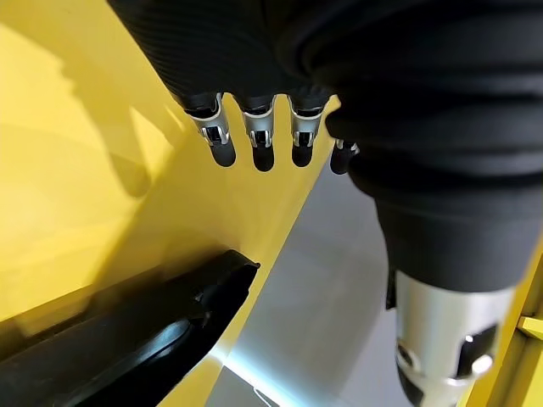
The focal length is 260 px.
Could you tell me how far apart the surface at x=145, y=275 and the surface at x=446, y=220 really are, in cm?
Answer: Roughly 23 centimeters in a straight line.
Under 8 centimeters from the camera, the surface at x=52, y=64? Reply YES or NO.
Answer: NO.
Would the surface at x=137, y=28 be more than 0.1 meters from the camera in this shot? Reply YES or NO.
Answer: NO.
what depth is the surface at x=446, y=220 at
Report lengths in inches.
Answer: The depth is 2 inches.
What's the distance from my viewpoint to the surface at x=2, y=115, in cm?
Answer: 12 centimeters from the camera.
